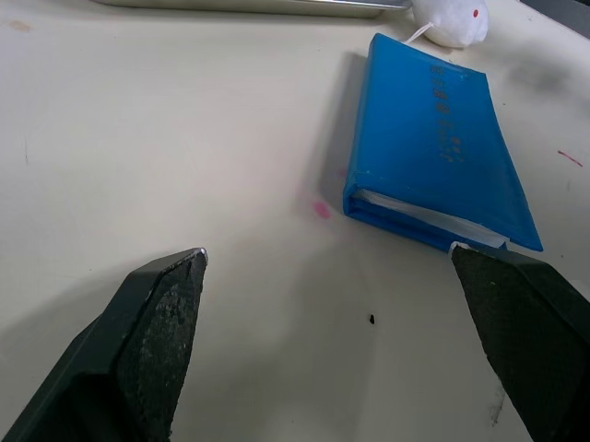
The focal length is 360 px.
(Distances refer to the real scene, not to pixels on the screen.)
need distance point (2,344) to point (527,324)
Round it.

12cm.

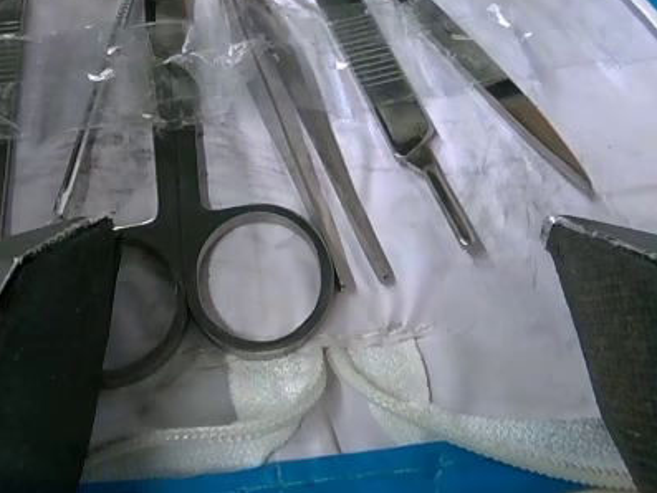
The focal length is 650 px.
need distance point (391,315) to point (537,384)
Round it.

2cm.

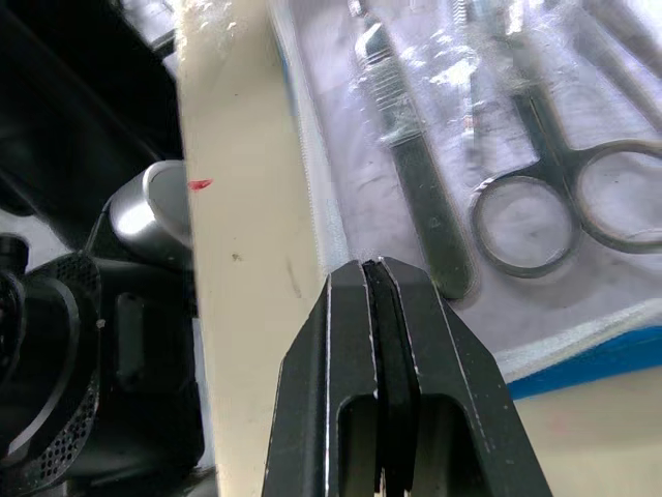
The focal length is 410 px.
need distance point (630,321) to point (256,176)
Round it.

11cm.

